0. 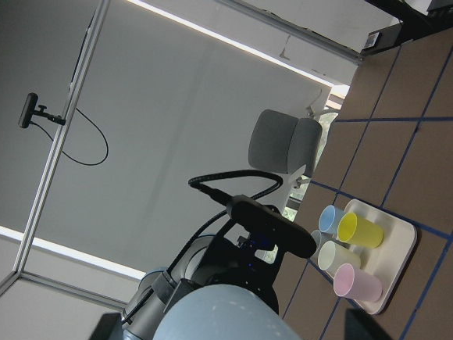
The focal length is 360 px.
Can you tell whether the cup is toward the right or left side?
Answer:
right
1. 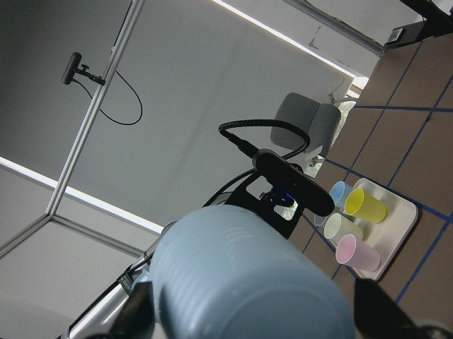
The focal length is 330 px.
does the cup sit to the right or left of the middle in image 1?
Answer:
right
